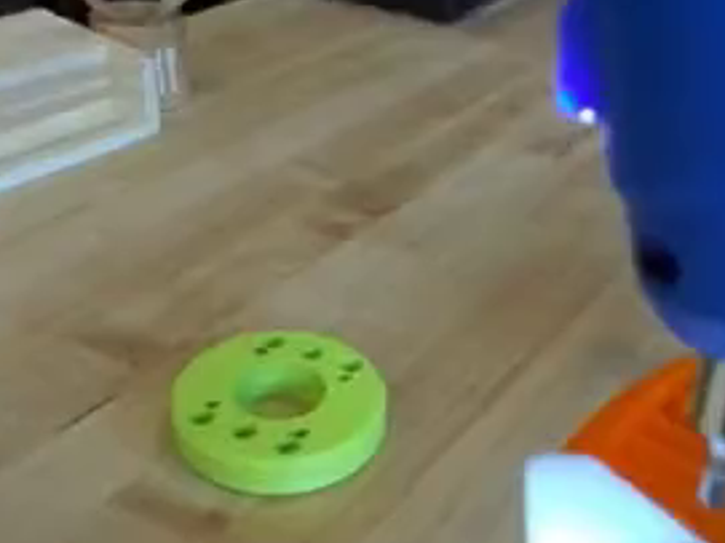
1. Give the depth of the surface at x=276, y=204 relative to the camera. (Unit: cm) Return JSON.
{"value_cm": 59.0}
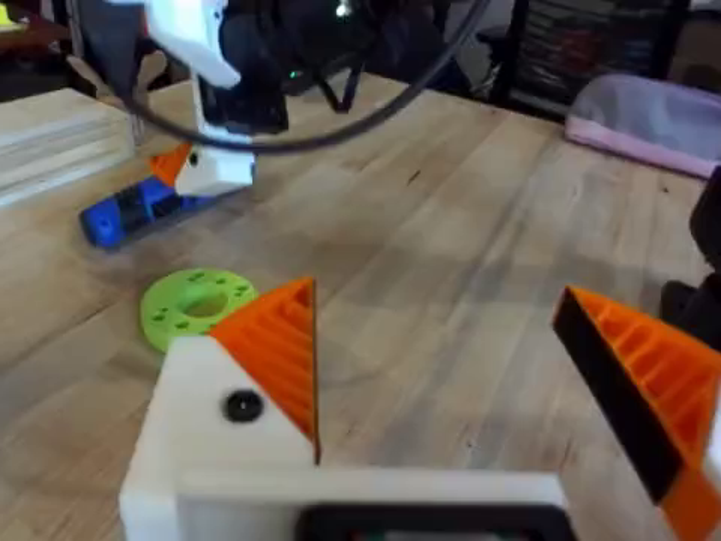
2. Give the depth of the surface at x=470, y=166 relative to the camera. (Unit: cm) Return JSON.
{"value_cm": 72.1}
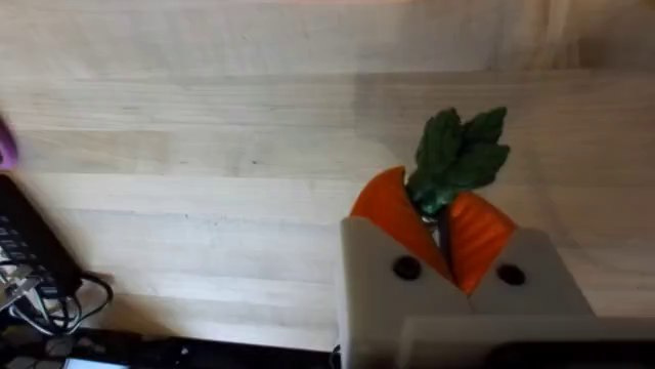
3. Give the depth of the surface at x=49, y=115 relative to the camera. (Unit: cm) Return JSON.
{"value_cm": 31.4}
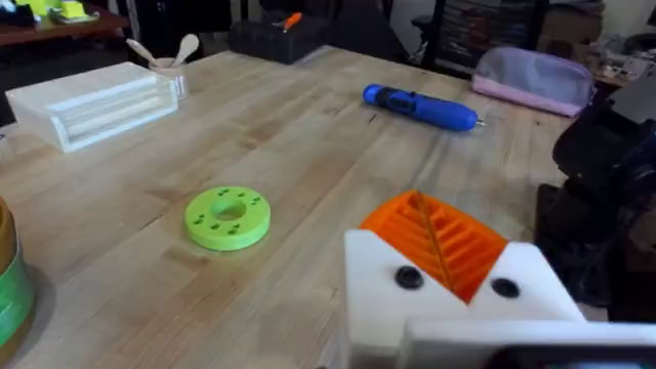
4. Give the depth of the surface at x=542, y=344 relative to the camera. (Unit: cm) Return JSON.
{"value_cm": 8.0}
